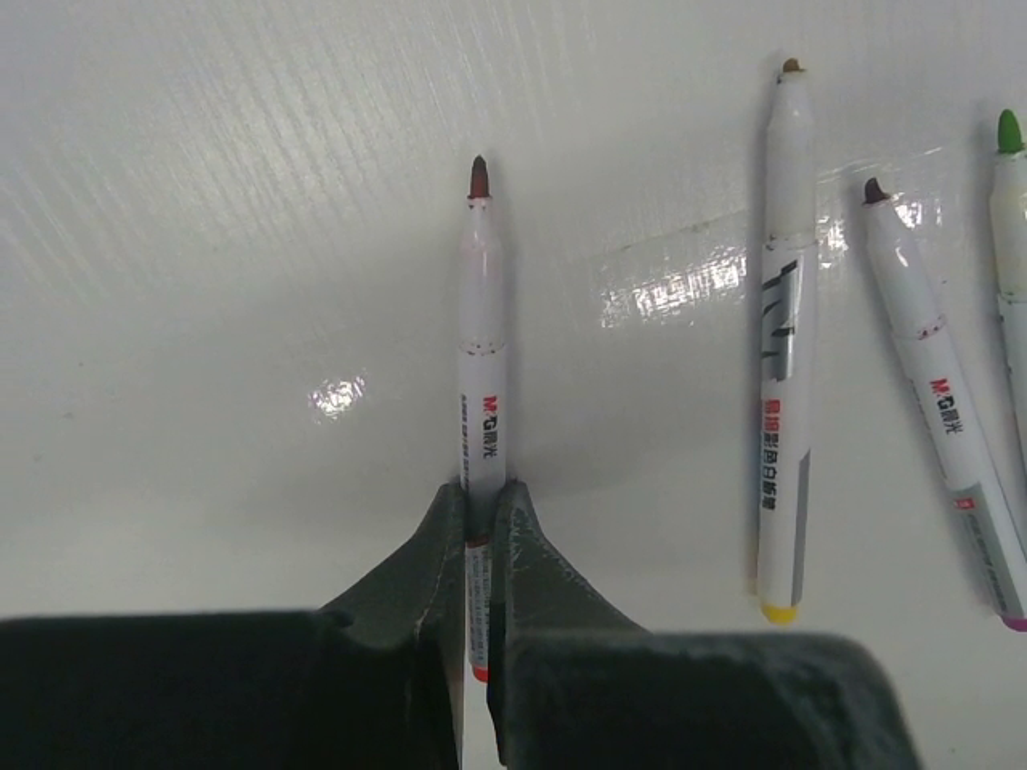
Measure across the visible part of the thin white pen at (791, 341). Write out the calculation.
Physical size ≈ 1.0 cm
Edges: (761, 341), (814, 342)
Size in pixels = sqrt((814 - 761)^2 + (342 - 341)^2) = 53 px
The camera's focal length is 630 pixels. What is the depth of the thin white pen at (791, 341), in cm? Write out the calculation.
Depth = focal length * physical size / size in pixels = 630 * 1.0 / 53 = 11.9 cm
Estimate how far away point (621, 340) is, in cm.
12.9
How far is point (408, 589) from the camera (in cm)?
8.5
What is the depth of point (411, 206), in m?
0.116
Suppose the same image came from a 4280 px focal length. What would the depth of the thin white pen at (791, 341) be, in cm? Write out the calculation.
Depth = focal length * physical size / size in pixels = 4280 * 1.0 / 53 = 80.8 cm
